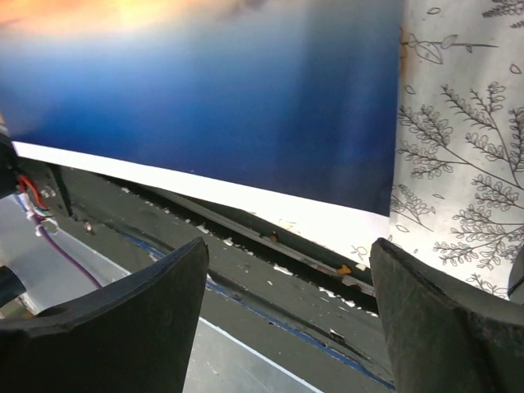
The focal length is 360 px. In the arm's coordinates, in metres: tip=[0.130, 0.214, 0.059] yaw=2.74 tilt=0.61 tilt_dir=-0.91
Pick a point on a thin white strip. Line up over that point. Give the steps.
Thin white strip: at (265, 358)
Going straight down, the gripper lands at: (342, 187)
Offset right in the image ~ -0.061 m
Offset up in the image ~ -0.204 m
Image right, in the arm's axes = (cos(yaw), sin(yaw)) = (cos(2.74), sin(2.74)) = (-0.920, 0.391)
Image up, in the arm's axes = (-sin(yaw), cos(yaw)) = (-0.391, -0.920)
Move = offset right * image right + offset up * image up = -0.061 * (-0.920, 0.391) + (-0.204) * (-0.391, -0.920) = (0.136, 0.164) m
Target = tip + move = (0.130, 0.214) + (0.136, 0.164) = (0.266, 0.378) m
Length of the move = sqrt(0.136**2 + 0.164**2) = 0.213 m
Lined up before moving (within 0.02 m)? 0.213 >= 0.02, so no
